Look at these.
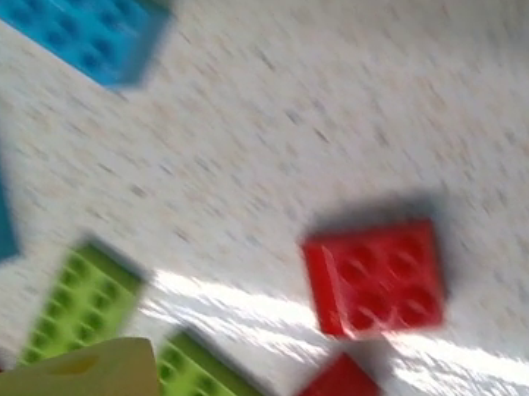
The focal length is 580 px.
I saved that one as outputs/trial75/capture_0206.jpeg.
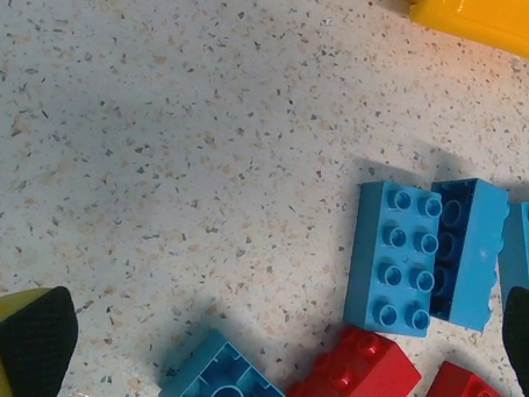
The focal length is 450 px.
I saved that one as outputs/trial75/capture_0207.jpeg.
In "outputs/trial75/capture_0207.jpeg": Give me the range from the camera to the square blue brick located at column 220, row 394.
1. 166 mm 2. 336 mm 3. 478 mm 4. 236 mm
1
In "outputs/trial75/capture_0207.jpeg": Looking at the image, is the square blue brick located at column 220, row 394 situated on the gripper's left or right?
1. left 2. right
1
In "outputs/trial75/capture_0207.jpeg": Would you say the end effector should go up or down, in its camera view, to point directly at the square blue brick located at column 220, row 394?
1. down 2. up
1
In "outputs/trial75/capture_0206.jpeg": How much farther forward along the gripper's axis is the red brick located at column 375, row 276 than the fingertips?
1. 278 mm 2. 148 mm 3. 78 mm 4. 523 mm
3
